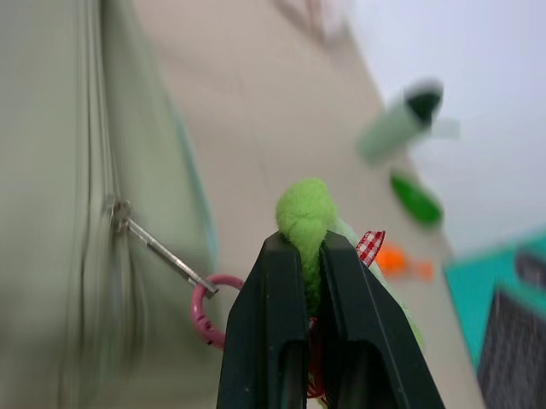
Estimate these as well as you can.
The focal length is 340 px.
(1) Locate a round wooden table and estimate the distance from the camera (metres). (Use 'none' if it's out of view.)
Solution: none
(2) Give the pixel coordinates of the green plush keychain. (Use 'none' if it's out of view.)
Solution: (x=305, y=214)
